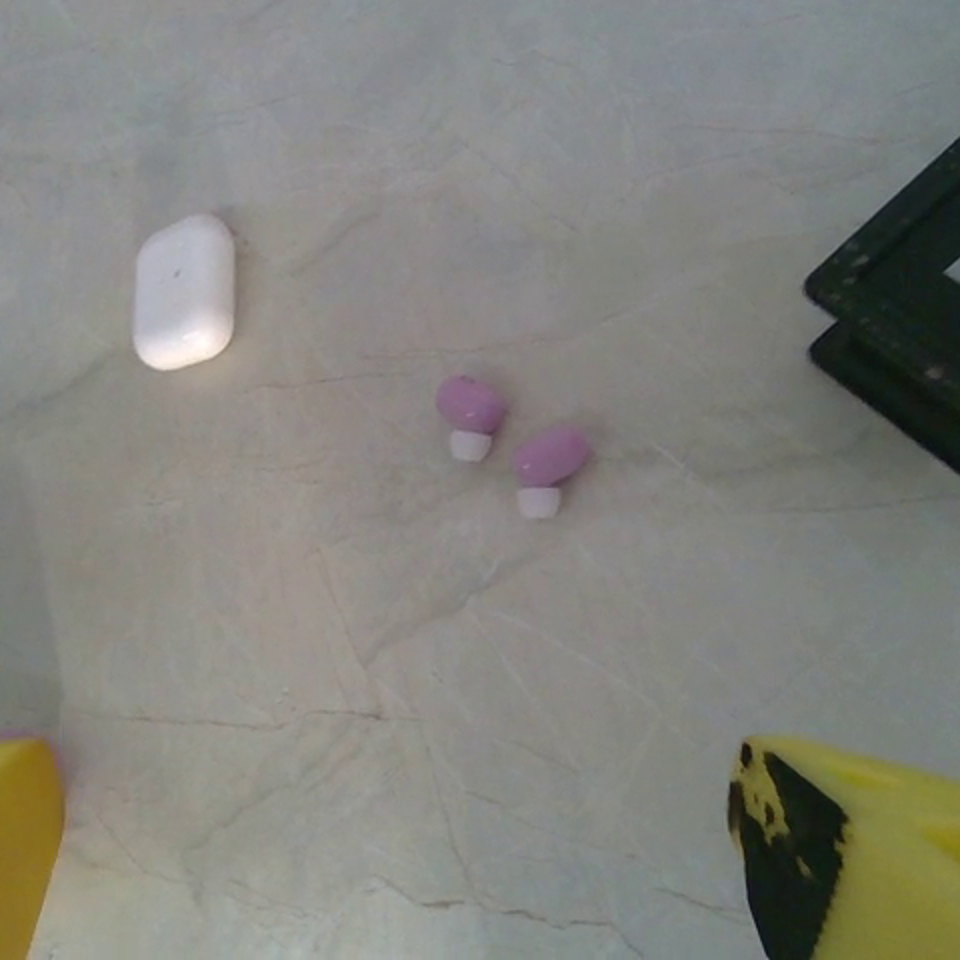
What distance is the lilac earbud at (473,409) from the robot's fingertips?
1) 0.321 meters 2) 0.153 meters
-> 2
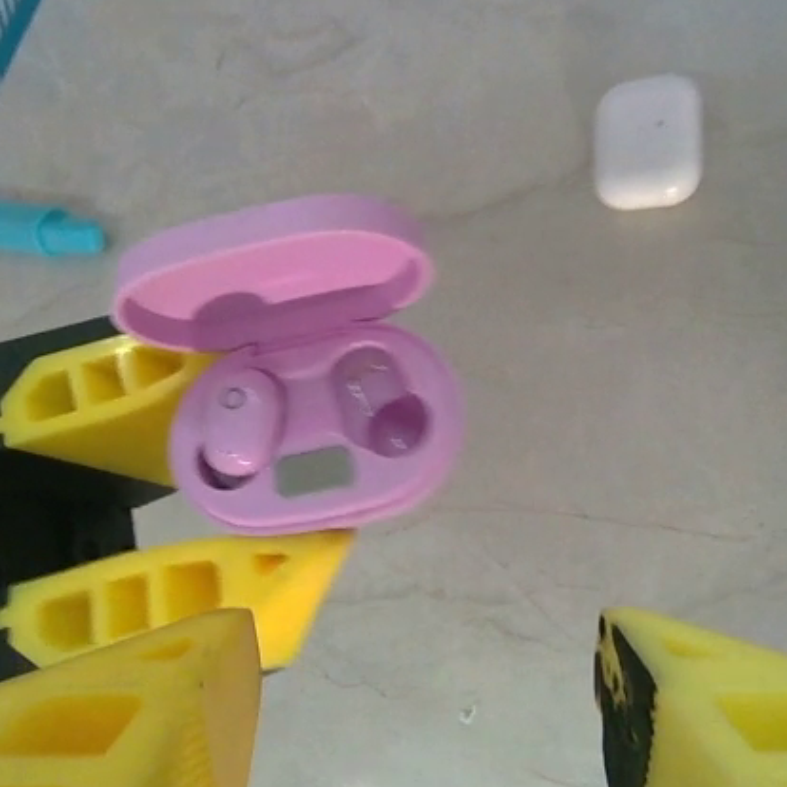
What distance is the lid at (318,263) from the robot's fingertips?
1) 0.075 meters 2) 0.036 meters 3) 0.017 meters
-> 1
